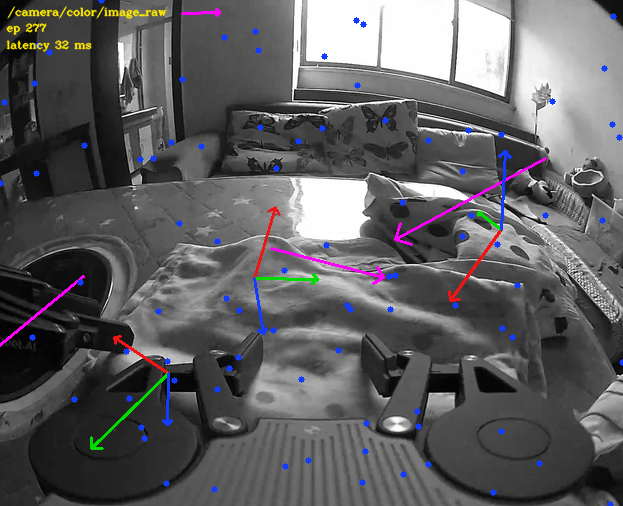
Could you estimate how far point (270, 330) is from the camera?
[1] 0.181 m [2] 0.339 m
1
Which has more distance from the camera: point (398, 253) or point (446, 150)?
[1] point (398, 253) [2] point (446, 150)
2
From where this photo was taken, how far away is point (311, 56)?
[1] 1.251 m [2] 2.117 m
2
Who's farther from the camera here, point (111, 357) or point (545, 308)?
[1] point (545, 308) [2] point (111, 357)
1
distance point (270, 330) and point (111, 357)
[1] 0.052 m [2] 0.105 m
2
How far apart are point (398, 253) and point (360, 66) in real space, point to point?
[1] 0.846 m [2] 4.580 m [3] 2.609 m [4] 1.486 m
3
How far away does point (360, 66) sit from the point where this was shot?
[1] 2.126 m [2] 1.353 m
1
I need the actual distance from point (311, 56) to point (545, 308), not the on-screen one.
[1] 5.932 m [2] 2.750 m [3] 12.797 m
2
